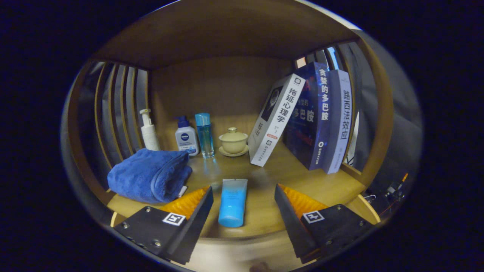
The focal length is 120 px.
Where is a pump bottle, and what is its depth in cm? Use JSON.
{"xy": [149, 130], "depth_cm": 27.1}
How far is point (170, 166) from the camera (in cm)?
18.4
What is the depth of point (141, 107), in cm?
27.3
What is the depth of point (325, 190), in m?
0.17
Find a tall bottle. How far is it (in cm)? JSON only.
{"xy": [204, 134], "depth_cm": 31.8}
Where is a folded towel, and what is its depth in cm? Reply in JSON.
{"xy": [151, 174], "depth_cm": 14.7}
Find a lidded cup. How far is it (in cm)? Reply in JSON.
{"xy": [233, 140], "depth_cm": 31.4}
